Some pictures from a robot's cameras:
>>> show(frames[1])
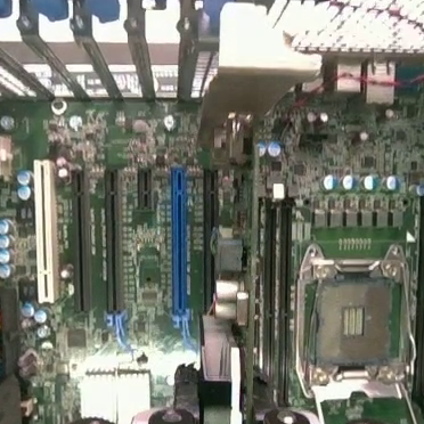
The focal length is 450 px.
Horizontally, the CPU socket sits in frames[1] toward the right.
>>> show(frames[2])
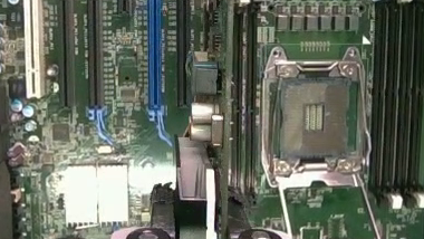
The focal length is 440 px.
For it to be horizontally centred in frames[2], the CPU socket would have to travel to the left.
